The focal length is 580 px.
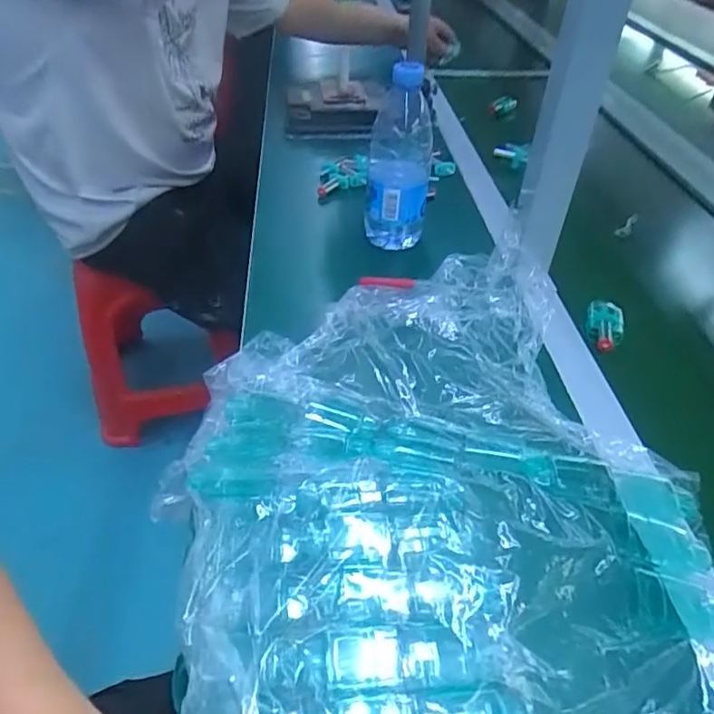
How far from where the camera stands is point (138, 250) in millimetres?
1019

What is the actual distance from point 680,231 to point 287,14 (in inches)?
48.21

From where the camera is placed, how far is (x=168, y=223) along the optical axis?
101.4cm

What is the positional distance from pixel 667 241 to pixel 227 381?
5.200 feet

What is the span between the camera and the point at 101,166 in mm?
931

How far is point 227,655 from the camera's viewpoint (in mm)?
327

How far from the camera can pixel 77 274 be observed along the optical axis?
1165 mm

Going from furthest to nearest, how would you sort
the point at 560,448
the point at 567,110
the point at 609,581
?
the point at 567,110
the point at 560,448
the point at 609,581

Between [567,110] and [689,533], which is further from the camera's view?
[567,110]

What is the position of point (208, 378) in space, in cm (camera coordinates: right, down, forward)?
(-12.5, 1.8, 48.6)

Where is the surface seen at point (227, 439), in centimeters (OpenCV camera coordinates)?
(-9.9, 6.3, 44.1)

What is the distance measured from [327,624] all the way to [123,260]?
0.867m

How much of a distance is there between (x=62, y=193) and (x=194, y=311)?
0.284m

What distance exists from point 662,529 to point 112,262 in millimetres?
965

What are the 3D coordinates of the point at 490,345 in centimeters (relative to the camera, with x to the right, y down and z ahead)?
(11.8, -1.0, 50.9)

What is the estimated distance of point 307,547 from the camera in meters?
0.383

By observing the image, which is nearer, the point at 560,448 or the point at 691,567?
the point at 691,567

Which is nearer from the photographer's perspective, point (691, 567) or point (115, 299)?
point (691, 567)

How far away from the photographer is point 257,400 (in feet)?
1.575

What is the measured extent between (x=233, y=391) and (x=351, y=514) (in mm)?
154

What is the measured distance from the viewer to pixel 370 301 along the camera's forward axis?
56.6 cm

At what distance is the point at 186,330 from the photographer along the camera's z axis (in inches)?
60.03

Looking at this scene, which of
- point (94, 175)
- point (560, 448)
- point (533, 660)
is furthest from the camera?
point (94, 175)
